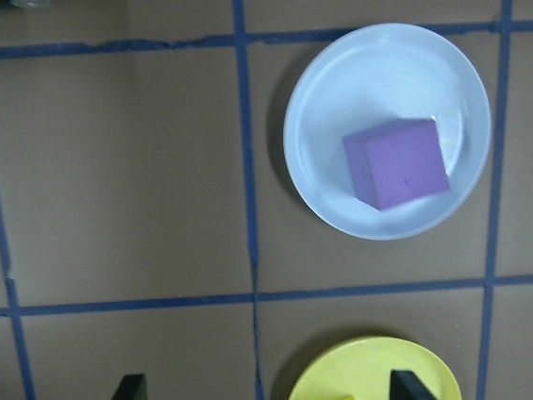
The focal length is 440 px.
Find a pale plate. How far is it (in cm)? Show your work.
Position in the image: (335, 104)
Opposite edges: (387, 24), (387, 238)
Size in pixels = 238 - 24 = 214 px
Physical size ≈ 19.0 cm
Depth = focal length * physical size / size in pixels = 440 * 19.0 / 214 = 39.1 cm
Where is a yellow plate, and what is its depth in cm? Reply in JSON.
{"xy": [374, 377], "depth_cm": 45.6}
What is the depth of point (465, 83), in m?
0.389
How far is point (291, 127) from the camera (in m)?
0.392
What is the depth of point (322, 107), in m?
0.393
